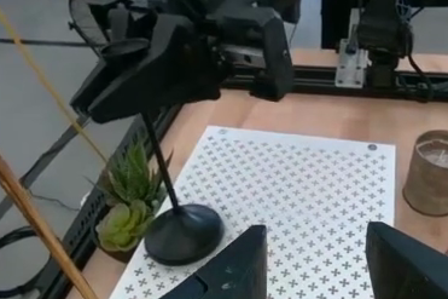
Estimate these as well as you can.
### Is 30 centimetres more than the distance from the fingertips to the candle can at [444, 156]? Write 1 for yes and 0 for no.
0

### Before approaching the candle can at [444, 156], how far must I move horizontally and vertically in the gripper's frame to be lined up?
right: 20.1 centimetres / down: 10.0 centimetres

